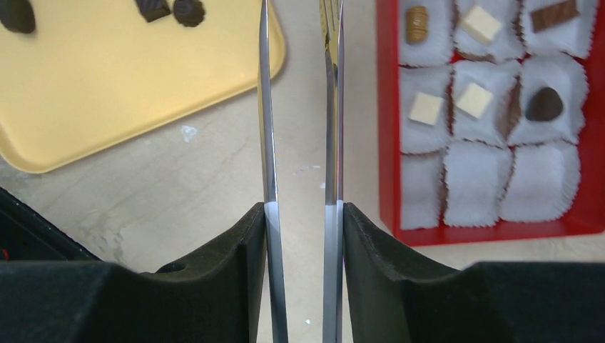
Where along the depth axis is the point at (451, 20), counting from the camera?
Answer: 28.8 centimeters
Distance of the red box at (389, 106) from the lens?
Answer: 27.1 centimeters
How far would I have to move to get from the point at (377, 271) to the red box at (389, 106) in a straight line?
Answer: 22.4 centimeters
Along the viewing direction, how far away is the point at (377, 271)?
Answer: 7.0 centimeters
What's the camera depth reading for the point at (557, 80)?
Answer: 29.8 centimeters
